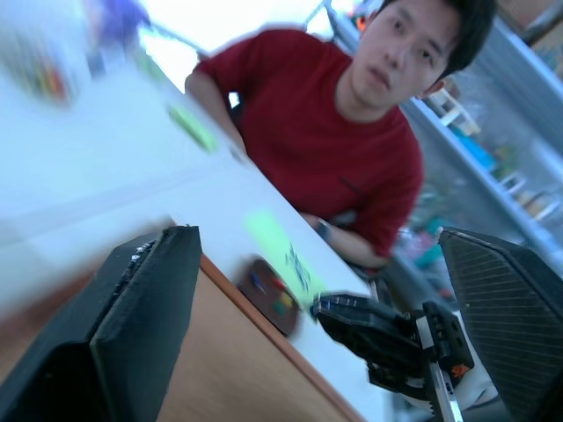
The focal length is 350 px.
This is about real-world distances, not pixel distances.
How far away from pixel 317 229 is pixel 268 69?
38.5cm

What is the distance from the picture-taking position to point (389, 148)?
0.796 meters

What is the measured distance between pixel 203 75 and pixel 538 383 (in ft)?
2.913

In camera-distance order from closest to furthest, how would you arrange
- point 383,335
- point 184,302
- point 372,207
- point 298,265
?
point 184,302 → point 383,335 → point 298,265 → point 372,207

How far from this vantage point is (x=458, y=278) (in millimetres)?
95

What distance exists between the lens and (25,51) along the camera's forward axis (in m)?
0.313

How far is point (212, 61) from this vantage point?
2.755 ft

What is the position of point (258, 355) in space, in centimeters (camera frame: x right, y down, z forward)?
(-2.0, 12.5, 30.2)

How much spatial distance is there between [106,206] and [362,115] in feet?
1.992

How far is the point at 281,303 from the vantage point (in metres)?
0.390

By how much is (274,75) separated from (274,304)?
58.8cm

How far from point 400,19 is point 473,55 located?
0.139 meters

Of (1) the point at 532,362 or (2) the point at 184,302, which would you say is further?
(2) the point at 184,302

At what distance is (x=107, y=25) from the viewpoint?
46.4 cm

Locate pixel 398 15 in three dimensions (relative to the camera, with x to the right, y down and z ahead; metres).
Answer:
(0.193, -0.325, 0.564)

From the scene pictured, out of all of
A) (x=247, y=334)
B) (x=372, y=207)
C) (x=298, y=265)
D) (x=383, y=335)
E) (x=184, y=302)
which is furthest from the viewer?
(x=372, y=207)

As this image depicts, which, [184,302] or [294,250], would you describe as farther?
[294,250]

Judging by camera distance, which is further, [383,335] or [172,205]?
[172,205]

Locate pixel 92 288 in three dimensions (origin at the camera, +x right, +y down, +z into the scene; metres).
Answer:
(-0.035, 0.014, 0.064)

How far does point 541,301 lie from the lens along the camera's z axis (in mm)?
64

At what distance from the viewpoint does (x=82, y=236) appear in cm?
25.2

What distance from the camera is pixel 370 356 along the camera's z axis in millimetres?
216

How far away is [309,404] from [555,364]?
0.946 ft
